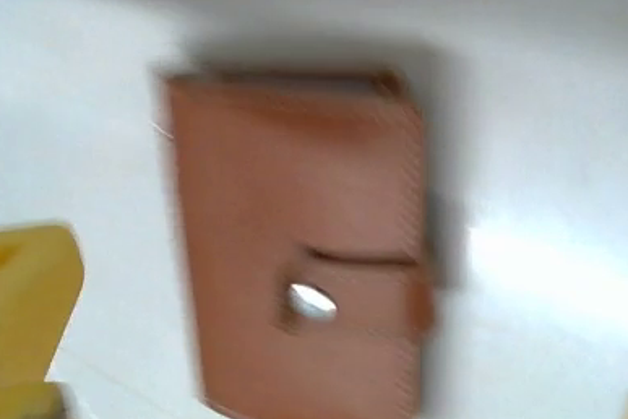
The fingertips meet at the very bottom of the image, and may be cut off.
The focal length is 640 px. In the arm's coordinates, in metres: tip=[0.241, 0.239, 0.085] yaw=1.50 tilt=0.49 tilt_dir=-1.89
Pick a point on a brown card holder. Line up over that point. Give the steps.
Brown card holder: at (301, 169)
Where the gripper would land: (488, 230)
Error right in the picture ≈ -0.041 m
Error up in the picture ≈ 0.015 m
Picture right, in the arm's axes = (cos(yaw), sin(yaw)) = (cos(1.50), sin(1.50)) = (0.071, 0.997)
Picture up, in the arm's axes = (-sin(yaw), cos(yaw)) = (-0.997, 0.071)
Move = error right × picture right + error up × picture up = -0.041 × (0.071, 0.997) + 0.015 × (-0.997, 0.071) = (-0.018, -0.040) m
Target = tip + move = (0.241, 0.239) + (-0.018, -0.040) = (0.223, 0.199) m
Length of the move = √((-0.018)² + (-0.040)²) = 0.044 m
Lined up before the move (within 0.02 m)? 0.044 ≥ 0.02, so no
